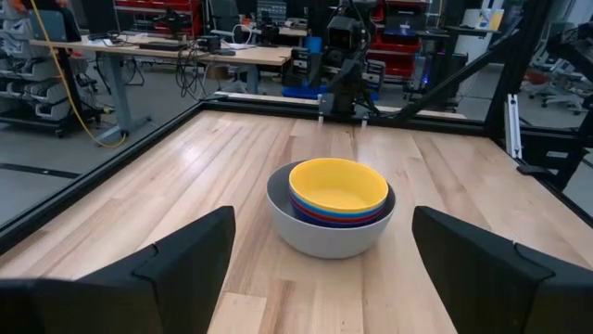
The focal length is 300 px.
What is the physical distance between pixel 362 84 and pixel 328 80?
66 mm

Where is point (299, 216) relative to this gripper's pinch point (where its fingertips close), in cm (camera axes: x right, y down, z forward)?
(-0.9, 3.4, 23.1)

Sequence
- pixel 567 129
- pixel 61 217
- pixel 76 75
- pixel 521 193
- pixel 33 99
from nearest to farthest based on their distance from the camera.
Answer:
pixel 61 217 → pixel 521 193 → pixel 567 129 → pixel 33 99 → pixel 76 75

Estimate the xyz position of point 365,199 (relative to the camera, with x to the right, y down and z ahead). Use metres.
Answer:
(0.086, 0.038, 0.387)

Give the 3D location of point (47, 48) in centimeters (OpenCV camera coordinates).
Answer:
(-180.4, -86.7, 213.0)

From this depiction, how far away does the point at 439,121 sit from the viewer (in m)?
0.80

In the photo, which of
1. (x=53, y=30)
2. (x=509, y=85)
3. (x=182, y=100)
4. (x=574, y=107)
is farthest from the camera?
(x=574, y=107)

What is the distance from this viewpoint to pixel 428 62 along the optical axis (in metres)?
3.54

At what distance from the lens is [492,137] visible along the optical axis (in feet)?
2.44

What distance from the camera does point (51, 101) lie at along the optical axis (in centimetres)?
219.3

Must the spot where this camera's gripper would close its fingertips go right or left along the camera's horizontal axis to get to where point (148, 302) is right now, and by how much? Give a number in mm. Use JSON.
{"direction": "left", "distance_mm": 38}

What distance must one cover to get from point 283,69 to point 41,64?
1.74 m

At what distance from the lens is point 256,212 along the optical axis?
1.364ft

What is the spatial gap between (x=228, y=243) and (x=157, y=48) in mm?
2298

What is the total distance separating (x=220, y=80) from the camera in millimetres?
3157

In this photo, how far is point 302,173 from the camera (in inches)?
15.26

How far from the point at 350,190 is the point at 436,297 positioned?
15.9cm

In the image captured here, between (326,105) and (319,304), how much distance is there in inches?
23.17

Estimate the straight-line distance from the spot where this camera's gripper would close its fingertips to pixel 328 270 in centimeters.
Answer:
24.4

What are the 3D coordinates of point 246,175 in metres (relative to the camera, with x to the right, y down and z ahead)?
(-0.089, 0.010, 0.504)

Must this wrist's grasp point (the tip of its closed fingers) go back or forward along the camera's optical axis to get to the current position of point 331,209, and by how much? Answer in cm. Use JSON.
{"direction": "forward", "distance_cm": 20.6}

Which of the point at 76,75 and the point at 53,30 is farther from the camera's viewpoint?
the point at 76,75

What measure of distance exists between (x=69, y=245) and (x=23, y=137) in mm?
2603

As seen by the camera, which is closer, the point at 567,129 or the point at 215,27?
the point at 567,129

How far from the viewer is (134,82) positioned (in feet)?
11.71

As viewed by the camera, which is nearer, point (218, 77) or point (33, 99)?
point (33, 99)

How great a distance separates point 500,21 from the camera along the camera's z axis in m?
3.28
